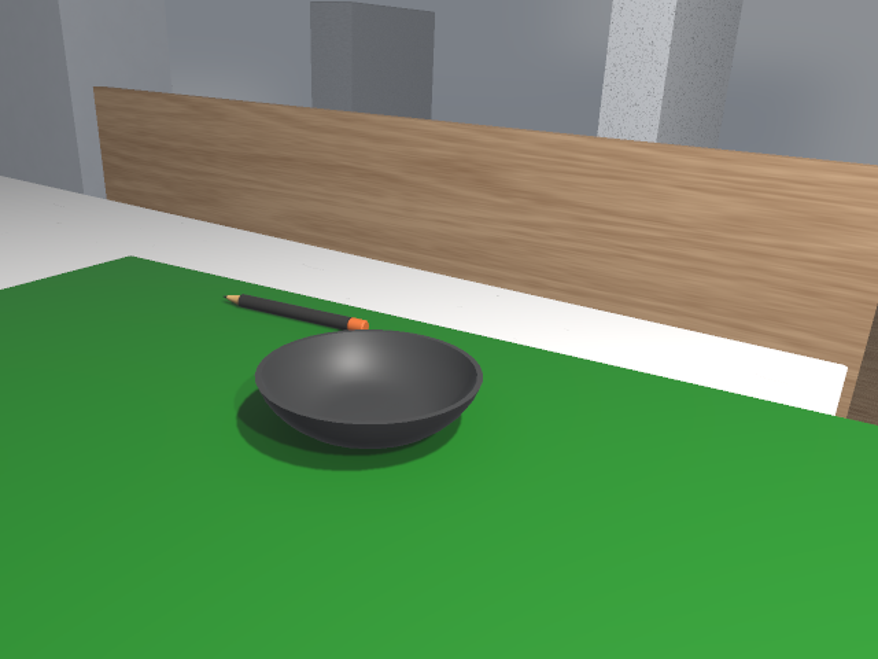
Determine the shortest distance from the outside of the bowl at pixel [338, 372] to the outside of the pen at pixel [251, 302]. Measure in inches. 2.7 inches.
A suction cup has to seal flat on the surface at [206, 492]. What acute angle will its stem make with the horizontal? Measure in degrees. 90 degrees.
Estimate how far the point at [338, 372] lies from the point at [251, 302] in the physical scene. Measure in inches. 5.8 inches.
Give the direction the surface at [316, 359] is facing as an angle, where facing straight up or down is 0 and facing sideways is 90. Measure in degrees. 55 degrees.
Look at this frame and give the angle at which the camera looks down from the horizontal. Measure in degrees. 21 degrees.
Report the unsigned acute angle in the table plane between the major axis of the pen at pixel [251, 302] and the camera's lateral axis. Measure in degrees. 26 degrees.
